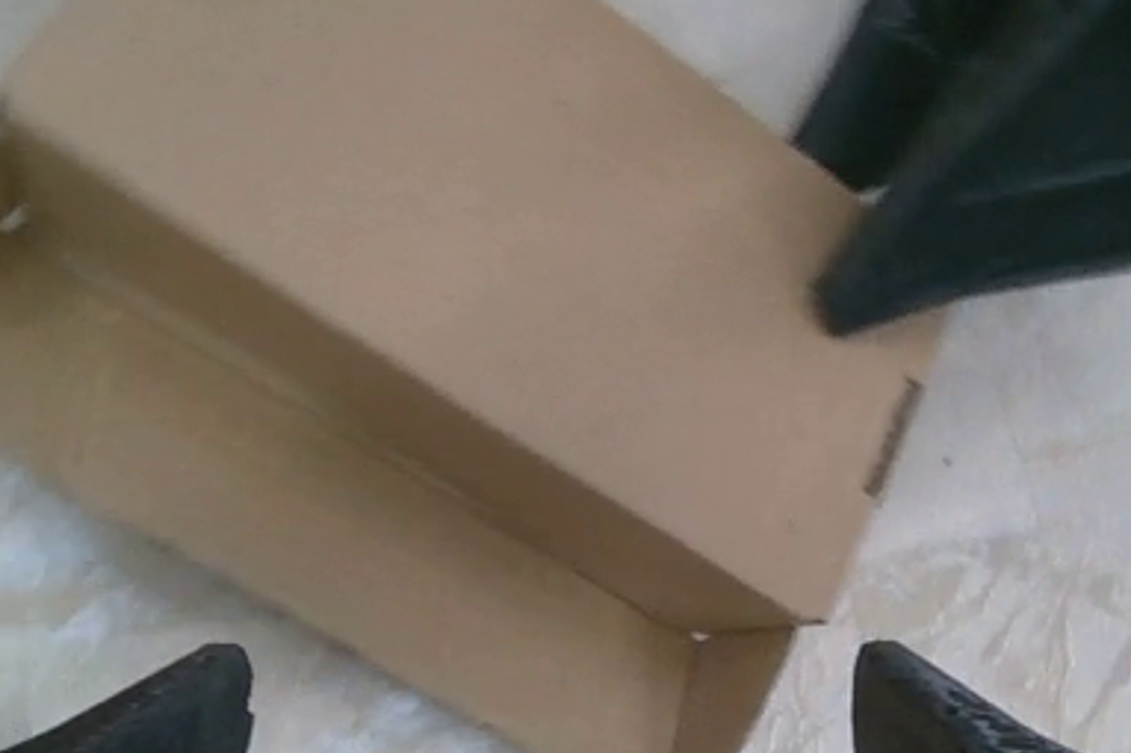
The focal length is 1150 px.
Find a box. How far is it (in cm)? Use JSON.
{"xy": [346, 252], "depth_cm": 20.4}
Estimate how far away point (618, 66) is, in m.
0.235
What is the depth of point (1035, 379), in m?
0.341
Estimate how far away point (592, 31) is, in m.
0.234
